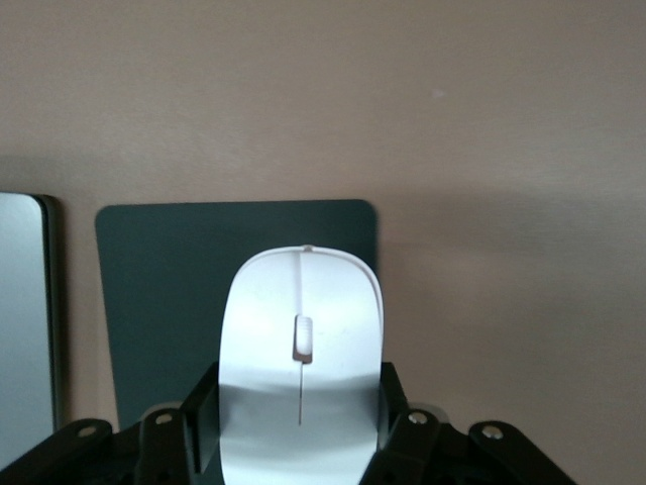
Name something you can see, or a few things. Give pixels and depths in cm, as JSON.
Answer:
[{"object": "white mouse", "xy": [301, 354], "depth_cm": 13.9}]

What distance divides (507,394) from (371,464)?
178 mm

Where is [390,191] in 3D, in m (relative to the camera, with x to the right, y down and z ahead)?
(0.035, -0.030, 0.216)

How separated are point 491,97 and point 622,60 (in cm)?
6.8

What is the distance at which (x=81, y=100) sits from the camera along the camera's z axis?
0.702 feet

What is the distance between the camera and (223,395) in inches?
5.51

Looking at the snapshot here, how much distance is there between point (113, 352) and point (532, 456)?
0.227 m

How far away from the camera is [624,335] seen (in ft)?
0.734

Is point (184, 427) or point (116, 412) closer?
point (184, 427)

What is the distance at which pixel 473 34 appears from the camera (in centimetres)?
20.1

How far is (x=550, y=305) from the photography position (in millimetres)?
223

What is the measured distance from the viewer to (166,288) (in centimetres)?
22.7

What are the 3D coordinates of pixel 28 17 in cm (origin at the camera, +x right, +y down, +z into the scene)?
(-15.9, -12.2, 20.8)

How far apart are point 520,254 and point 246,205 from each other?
0.156m

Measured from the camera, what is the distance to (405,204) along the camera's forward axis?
0.216 m

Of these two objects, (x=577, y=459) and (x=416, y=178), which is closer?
(x=416, y=178)

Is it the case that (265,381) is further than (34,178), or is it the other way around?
(34,178)

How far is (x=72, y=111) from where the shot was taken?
0.215 m
